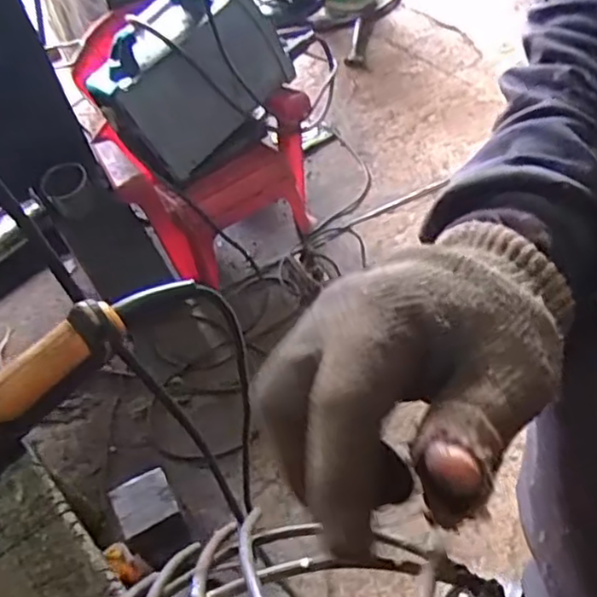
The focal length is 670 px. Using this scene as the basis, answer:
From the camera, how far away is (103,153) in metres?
1.45

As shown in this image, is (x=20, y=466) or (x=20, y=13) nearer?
(x=20, y=466)

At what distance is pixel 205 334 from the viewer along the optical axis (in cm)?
150.2

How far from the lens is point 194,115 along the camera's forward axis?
1.41 metres

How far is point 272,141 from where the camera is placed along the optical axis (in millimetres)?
1565

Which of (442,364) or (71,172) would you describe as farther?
(71,172)

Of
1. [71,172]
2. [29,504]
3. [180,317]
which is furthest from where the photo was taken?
[180,317]

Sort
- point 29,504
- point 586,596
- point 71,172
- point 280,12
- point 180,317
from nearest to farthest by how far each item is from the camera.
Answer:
point 586,596
point 29,504
point 71,172
point 180,317
point 280,12

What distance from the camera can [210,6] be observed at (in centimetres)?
134.5

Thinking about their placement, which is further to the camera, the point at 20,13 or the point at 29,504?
the point at 20,13

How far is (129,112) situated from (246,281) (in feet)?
1.48

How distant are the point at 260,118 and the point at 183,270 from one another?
15.21 inches

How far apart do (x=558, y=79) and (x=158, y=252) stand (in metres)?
1.35

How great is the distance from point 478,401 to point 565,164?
0.406 ft

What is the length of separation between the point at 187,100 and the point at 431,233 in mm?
1176

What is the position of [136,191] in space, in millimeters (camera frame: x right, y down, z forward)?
(-336, -222, 1407)

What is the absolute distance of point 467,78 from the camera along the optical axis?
6.348 feet

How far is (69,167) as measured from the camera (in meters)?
1.33

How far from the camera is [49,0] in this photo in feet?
4.95

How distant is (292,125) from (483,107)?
682 mm

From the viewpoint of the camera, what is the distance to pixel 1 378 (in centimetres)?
36.1

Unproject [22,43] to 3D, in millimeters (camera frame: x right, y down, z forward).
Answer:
(-471, -437, 1176)

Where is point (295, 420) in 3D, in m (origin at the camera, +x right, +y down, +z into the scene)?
(-0.001, 0.041, 0.226)
